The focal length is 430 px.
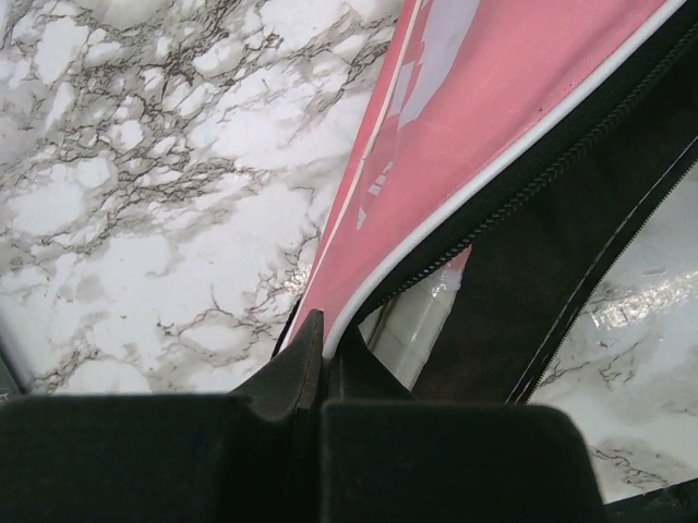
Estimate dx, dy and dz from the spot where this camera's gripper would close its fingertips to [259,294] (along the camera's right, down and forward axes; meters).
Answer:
(-0.059, 0.001, 0.150)

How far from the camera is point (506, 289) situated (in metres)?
0.238

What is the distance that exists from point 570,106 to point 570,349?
19.2 cm

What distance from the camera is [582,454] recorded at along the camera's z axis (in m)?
0.032

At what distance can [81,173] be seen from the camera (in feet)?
1.099

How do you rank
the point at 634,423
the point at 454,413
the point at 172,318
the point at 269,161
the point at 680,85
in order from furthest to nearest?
the point at 172,318, the point at 269,161, the point at 634,423, the point at 680,85, the point at 454,413

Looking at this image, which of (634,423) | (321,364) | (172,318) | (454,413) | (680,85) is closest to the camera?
(454,413)

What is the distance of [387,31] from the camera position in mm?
266

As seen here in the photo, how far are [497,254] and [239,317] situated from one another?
18.0cm

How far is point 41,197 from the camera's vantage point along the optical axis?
347 mm

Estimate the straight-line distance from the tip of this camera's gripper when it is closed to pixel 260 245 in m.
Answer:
0.162

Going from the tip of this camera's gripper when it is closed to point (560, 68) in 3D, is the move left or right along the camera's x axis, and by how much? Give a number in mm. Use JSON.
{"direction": "right", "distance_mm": 55}

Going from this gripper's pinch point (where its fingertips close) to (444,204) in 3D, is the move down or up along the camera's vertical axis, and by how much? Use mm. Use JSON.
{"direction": "up", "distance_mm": 34}

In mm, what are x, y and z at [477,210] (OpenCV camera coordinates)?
(29, -13, 100)

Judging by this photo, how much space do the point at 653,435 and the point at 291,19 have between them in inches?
13.29

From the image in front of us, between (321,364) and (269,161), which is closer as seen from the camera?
(321,364)

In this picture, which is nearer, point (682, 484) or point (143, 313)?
point (682, 484)

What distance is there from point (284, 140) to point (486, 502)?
0.284 metres

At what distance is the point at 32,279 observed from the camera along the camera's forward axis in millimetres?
354

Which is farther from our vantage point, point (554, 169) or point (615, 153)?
point (615, 153)

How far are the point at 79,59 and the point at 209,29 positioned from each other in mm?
117

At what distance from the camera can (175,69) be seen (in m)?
0.308

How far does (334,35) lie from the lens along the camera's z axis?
0.275 meters

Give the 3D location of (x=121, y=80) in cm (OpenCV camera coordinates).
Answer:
(-17.5, -14.2, 32.0)

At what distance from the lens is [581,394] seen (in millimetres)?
247

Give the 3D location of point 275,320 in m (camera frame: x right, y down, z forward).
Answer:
(-0.053, 0.038, 0.297)
